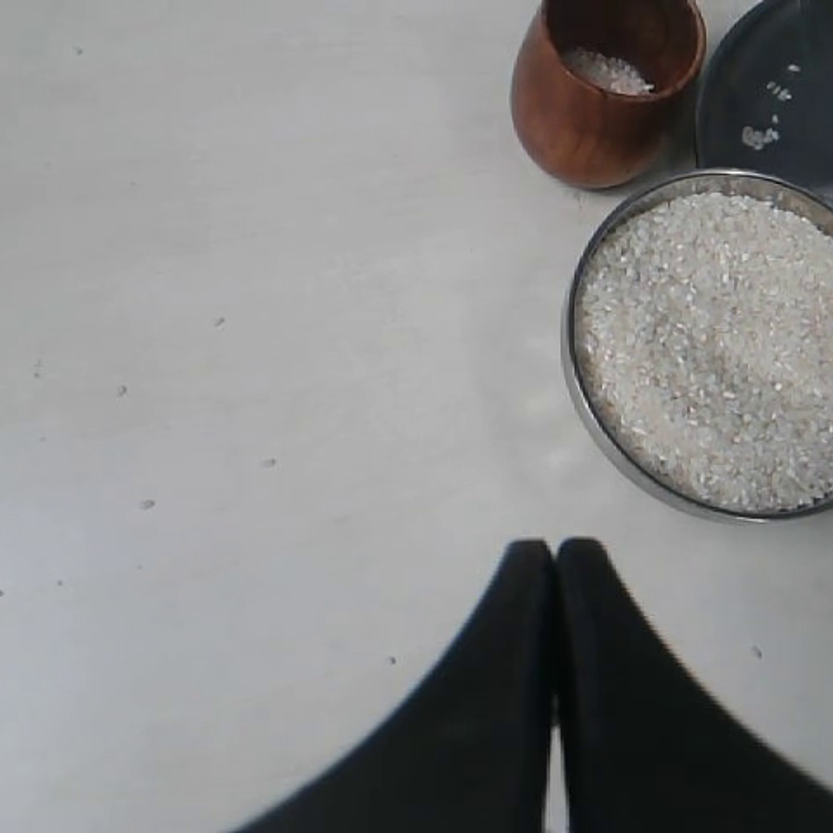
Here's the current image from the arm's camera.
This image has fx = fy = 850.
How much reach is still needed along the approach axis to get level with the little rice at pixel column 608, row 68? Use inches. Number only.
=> 12.1
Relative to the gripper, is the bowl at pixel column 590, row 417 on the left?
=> No.
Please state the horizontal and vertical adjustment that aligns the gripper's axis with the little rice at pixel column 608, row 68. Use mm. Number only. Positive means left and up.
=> [-27, 67]
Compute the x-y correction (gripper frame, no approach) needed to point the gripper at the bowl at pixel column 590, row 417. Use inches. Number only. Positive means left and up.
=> [-0.6, -1.8]
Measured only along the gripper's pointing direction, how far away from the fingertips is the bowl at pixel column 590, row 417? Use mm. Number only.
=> 173
